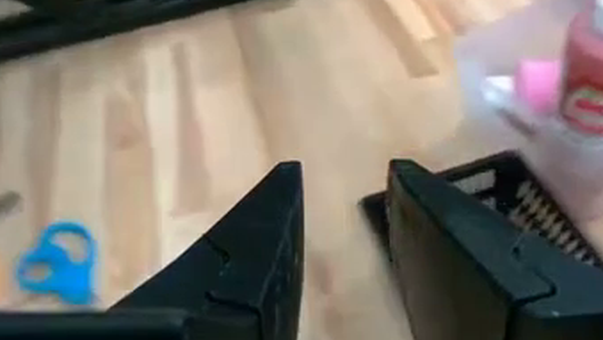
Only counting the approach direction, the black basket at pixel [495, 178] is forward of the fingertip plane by 24 cm.
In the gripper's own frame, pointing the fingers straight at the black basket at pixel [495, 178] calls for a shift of 12 cm right and 13 cm down.
